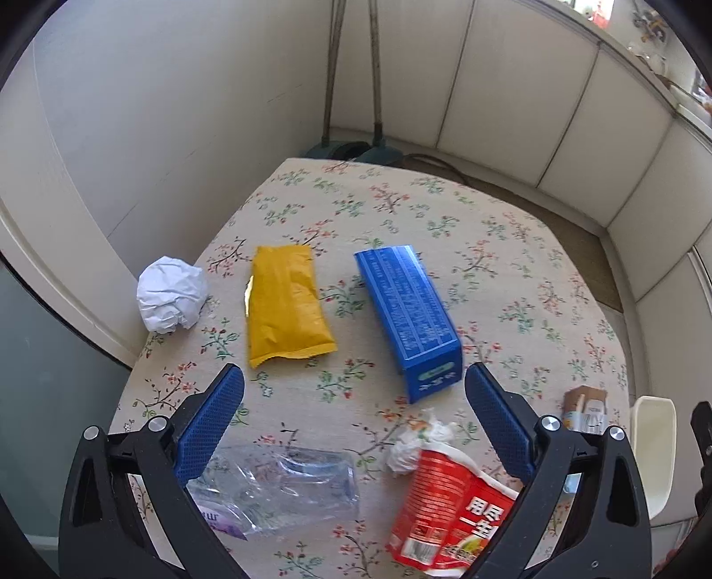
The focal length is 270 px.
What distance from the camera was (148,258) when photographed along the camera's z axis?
33.4cm

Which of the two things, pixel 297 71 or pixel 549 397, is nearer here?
pixel 549 397

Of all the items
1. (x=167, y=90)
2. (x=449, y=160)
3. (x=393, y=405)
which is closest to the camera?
(x=393, y=405)

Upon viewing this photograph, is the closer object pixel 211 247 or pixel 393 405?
pixel 393 405

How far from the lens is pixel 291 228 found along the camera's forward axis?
31.5 centimetres

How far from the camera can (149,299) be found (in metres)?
0.182

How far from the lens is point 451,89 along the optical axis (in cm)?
63.2

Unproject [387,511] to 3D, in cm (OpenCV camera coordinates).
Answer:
(2.5, 17.6, 16.7)

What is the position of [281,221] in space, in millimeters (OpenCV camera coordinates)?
(-92, -86, 322)

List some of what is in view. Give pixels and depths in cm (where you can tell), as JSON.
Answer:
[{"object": "white tissue", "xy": [418, 441]}, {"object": "blue box", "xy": [410, 312], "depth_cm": 22.0}, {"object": "clear plastic bottle", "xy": [285, 488]}, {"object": "crumpled white paper ball", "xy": [170, 294], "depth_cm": 19.5}, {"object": "red noodle cup", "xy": [450, 512], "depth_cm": 12.2}, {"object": "yellow packet", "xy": [285, 305], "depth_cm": 23.6}]

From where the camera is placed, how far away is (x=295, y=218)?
1.066 ft

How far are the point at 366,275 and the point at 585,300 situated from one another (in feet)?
1.167

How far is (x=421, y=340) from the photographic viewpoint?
0.210 metres

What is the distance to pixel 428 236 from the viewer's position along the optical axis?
0.315 meters

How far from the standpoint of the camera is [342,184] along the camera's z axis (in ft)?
1.177

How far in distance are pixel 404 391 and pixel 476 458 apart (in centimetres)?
9.5

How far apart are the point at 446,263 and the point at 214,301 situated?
254mm

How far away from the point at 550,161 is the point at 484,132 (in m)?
0.262
